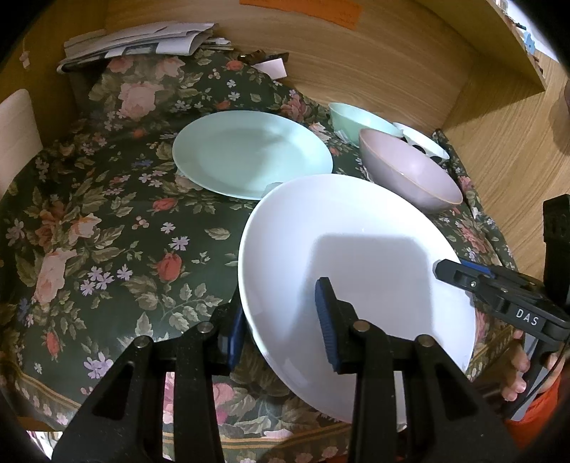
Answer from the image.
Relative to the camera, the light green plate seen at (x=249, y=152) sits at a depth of 246 mm.
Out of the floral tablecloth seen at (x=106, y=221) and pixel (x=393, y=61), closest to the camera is the floral tablecloth seen at (x=106, y=221).
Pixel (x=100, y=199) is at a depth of 152 mm.
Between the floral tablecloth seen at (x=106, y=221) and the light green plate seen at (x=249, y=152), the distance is 173 mm.
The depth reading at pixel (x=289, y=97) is 292 mm.
